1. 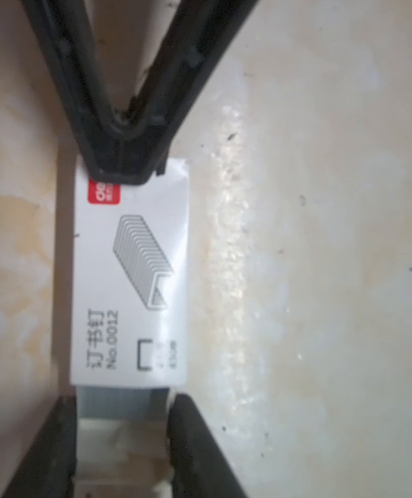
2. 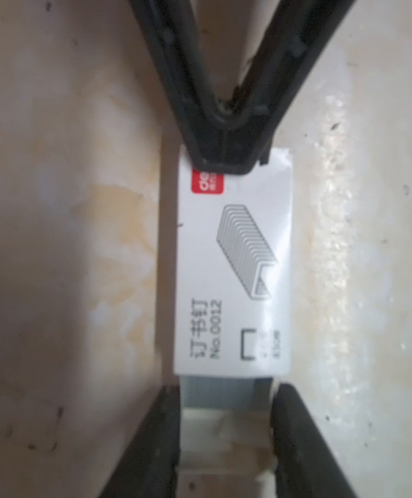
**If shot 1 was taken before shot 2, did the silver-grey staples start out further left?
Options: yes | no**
yes

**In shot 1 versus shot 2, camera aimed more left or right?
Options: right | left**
right

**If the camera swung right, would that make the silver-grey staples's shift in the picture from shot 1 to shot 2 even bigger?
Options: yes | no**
no

